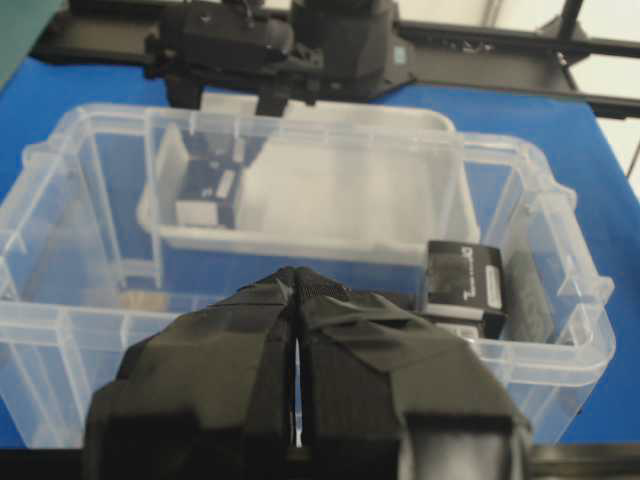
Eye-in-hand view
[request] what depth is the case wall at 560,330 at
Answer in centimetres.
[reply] about 34.9 cm
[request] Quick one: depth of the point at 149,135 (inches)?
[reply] about 17.0 in
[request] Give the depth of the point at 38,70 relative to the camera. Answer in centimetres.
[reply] about 77.7 cm
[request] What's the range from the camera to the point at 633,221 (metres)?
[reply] about 0.635 m
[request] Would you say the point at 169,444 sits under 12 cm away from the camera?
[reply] yes
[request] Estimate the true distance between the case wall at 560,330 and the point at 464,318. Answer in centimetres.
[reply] about 6.7 cm
